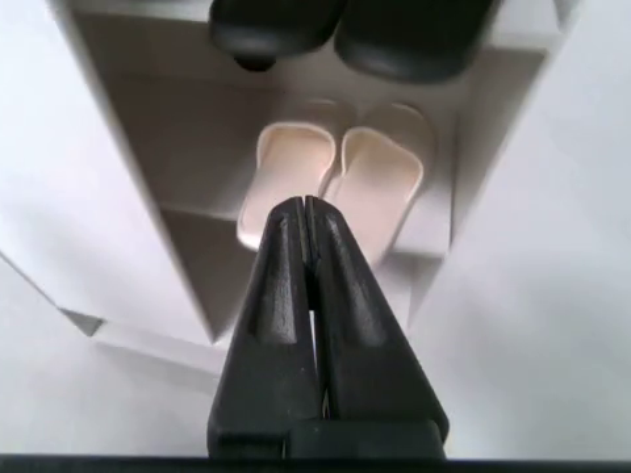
relative depth the cream slippers near (346, 166) wrt pixel (593, 142):
27.8 centimetres
relative depth pixel (271, 107) wrt pixel (473, 410):
15.6 centimetres
pixel (121, 273) depth value:
49.2 centimetres
real distance pixel (121, 273) to the cream slippers near (346, 166):
28.9 centimetres
pixel (473, 410) to pixel (593, 142) dist:
28.5 centimetres
depth of pixel (381, 204):
46.8 centimetres
depth at pixel (140, 146):
53.2 centimetres
depth reading for pixel (354, 155):
49.4 centimetres
